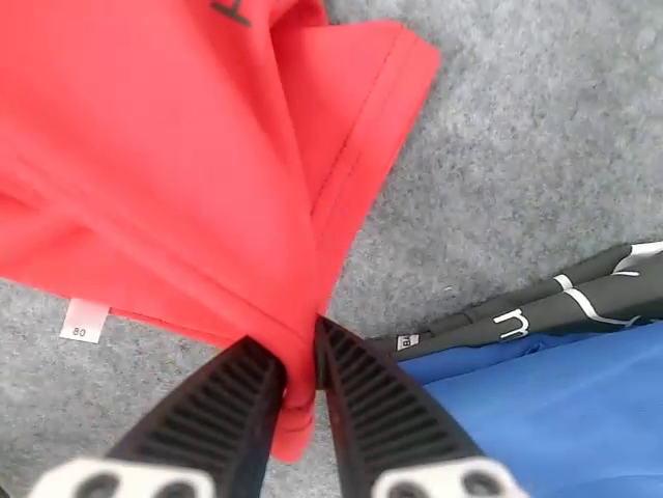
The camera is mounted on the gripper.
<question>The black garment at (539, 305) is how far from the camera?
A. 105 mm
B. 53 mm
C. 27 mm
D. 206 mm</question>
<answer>D</answer>
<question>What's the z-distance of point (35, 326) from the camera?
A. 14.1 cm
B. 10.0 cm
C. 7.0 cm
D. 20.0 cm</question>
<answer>D</answer>
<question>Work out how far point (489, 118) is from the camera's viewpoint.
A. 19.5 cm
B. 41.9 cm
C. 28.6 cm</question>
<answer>A</answer>
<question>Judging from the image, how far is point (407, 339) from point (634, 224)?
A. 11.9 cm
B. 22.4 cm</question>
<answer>A</answer>
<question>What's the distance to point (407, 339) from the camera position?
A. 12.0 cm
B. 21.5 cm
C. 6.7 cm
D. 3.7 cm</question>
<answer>B</answer>
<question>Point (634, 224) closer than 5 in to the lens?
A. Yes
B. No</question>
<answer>B</answer>
